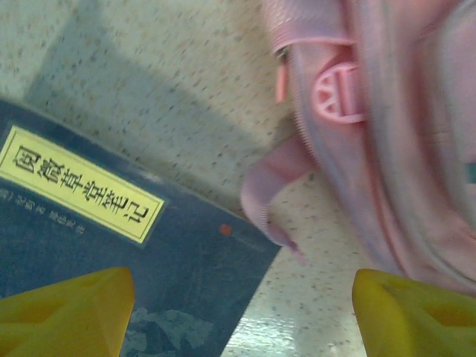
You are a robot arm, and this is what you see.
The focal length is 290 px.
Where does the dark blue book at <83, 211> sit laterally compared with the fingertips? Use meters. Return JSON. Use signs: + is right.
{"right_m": -0.094}

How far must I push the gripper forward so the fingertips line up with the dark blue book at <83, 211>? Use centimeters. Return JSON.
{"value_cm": 7.4}

